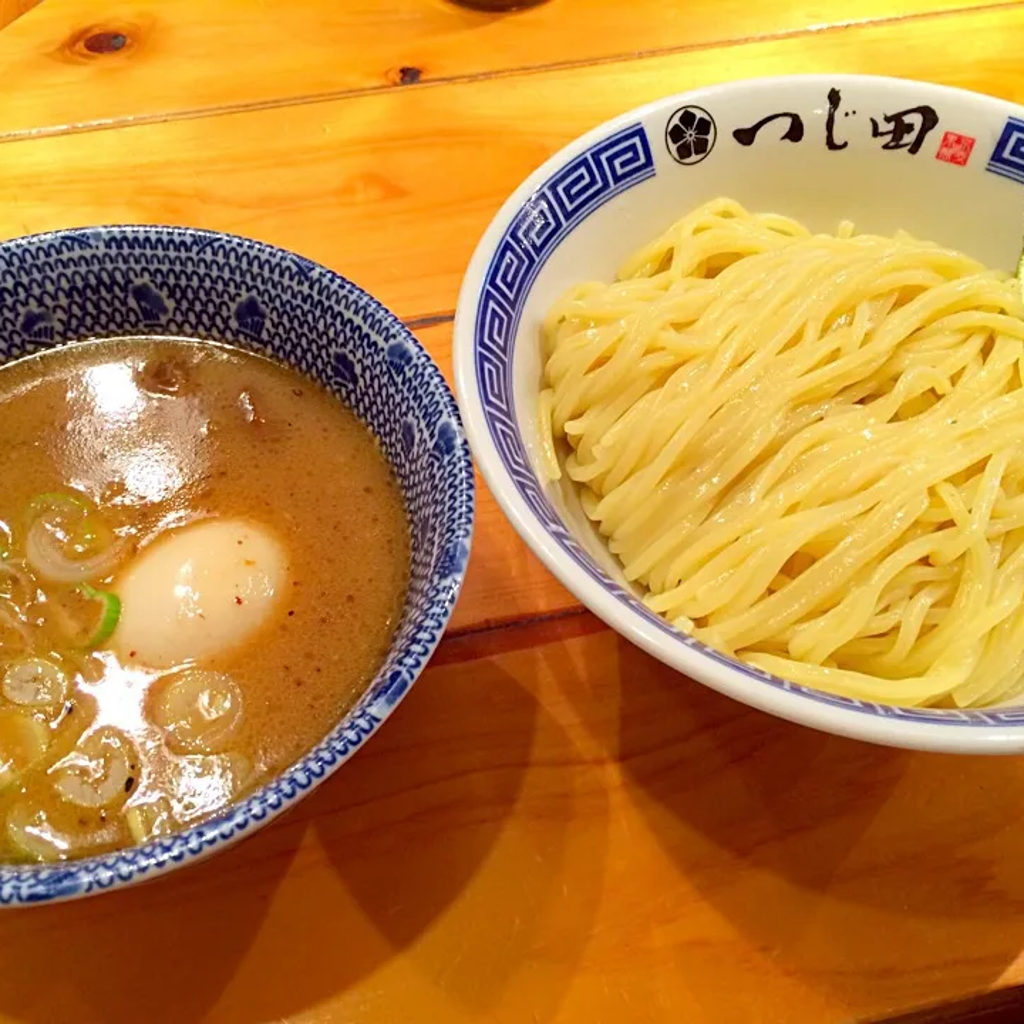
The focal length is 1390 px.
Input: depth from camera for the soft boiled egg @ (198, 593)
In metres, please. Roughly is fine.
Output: 0.34 metres
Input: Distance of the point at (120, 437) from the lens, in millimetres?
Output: 369 millimetres
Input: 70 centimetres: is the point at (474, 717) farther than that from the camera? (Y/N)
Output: N
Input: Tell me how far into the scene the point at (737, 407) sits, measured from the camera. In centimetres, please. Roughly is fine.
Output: 38 centimetres
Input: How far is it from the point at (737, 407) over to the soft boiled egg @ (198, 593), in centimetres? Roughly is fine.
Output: 15 centimetres
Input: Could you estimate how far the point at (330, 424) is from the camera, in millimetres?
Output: 366 millimetres
